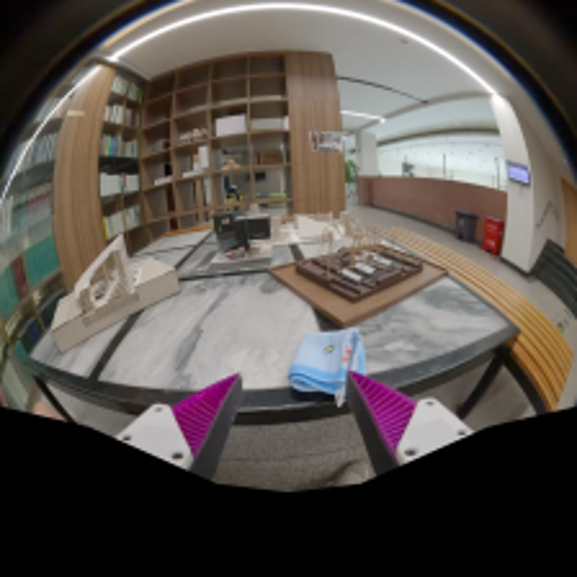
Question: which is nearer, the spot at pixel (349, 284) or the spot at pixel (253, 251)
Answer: The spot at pixel (349, 284)

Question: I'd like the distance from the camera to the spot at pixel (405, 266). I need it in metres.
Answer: 0.76 meters

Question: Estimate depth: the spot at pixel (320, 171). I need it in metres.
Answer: 2.67 meters

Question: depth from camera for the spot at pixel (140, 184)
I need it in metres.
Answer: 2.46 meters

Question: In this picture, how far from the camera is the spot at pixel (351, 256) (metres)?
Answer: 0.83 meters

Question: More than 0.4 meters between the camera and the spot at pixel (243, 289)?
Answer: Yes

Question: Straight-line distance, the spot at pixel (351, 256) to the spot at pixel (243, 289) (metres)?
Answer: 0.42 meters

